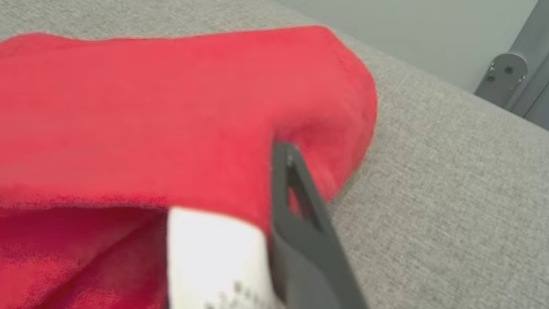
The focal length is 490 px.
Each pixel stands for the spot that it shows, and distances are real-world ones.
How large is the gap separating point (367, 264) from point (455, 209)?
45 mm

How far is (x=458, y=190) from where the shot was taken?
0.187m

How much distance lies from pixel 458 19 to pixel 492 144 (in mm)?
345

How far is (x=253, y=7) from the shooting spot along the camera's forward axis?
263mm

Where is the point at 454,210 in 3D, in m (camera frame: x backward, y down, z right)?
(-0.179, 0.019, 0.063)

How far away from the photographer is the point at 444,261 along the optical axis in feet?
0.530

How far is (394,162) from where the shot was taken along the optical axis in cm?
18.9

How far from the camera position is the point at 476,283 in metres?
0.158

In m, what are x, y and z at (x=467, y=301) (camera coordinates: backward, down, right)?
(-0.153, 0.043, 0.057)

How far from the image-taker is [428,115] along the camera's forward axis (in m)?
0.219

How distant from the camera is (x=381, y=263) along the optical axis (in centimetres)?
15.6

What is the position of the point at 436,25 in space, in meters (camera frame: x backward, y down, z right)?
(-0.530, -0.137, 0.172)

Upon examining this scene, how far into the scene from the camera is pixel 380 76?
0.236 metres

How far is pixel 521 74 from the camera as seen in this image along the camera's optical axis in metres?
0.528
